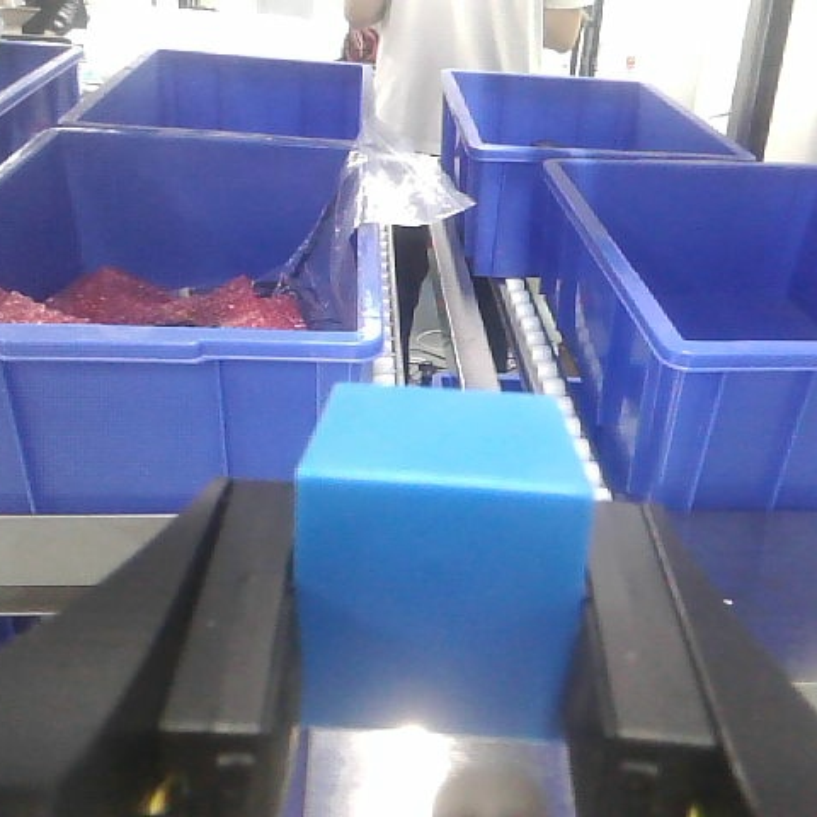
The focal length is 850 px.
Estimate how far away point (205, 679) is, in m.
0.081
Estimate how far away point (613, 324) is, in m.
0.728
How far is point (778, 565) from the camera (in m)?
0.591
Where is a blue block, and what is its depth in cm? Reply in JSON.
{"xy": [446, 501], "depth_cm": 8.9}
